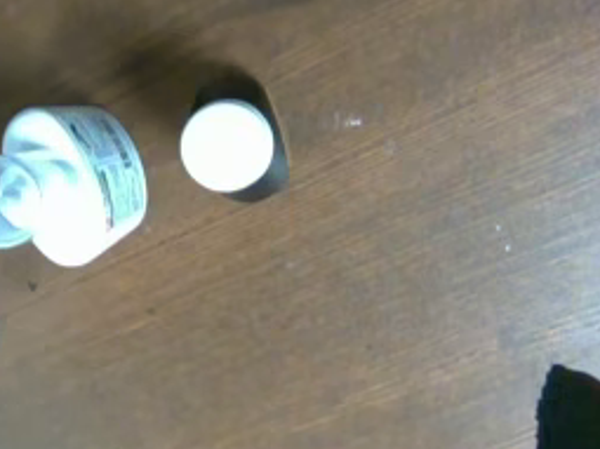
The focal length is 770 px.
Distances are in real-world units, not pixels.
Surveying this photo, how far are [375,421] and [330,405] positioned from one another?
2.1 centimetres

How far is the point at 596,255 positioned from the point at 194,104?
0.607ft

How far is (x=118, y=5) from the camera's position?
0.35 meters

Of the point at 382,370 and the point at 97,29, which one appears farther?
the point at 382,370

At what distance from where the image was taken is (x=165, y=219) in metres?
0.37

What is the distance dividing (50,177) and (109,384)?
159 millimetres

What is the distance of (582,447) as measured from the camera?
9.0 centimetres

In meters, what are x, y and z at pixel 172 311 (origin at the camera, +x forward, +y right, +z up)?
(0.378, -0.063, -0.043)

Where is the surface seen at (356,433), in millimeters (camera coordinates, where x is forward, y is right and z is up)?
(385, 24, -97)

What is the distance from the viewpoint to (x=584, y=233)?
36.7 cm

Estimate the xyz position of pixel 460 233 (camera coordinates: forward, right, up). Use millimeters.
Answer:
(368, 68, -3)

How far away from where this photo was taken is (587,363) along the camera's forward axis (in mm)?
377

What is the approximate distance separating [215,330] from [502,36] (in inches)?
7.32

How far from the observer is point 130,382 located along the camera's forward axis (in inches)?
15.13

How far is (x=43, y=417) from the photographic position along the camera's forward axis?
0.39 metres

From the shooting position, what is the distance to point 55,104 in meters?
0.36

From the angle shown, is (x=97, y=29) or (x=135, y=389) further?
(x=135, y=389)

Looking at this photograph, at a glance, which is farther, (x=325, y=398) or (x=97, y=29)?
(x=325, y=398)

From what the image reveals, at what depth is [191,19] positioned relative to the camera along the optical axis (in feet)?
1.16

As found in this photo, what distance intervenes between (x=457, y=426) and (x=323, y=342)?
0.07 metres

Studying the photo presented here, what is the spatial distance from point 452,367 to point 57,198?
20.4cm
